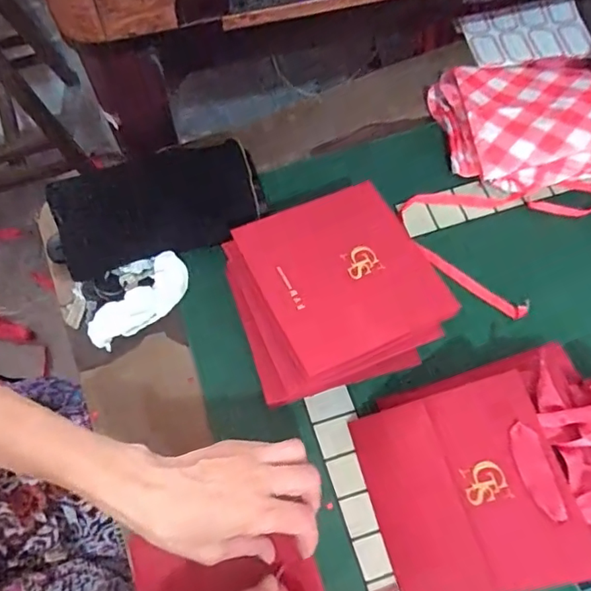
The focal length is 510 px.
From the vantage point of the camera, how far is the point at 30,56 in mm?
1064

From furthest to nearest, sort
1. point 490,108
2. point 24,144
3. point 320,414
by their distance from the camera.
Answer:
point 24,144, point 490,108, point 320,414

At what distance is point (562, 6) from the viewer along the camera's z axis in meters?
0.626

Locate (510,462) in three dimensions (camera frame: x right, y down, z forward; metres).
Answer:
(0.153, 0.120, 0.387)

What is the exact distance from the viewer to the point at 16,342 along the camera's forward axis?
94.7cm

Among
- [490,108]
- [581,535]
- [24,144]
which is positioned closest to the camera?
[581,535]

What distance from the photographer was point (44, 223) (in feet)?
1.731

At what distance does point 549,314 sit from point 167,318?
350 millimetres

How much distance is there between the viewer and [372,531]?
1.371 feet

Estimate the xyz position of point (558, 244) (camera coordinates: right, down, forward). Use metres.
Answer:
(0.249, -0.049, 0.517)

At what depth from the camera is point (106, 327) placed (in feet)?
1.480

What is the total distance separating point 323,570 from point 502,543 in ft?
0.425

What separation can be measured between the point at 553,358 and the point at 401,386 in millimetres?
123

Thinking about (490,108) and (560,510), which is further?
(490,108)

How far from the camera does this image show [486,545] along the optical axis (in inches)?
15.00

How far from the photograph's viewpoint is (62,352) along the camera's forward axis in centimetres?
94.8

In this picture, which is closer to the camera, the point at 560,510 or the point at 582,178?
the point at 560,510

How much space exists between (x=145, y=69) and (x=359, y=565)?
47.3 centimetres

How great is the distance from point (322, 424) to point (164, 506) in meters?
0.164

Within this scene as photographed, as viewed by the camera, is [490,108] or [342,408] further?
[490,108]

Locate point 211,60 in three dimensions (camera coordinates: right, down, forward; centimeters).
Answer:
(-8.5, -23.4, 50.4)

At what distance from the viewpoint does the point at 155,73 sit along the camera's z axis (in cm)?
49.1

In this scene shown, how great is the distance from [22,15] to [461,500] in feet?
3.947
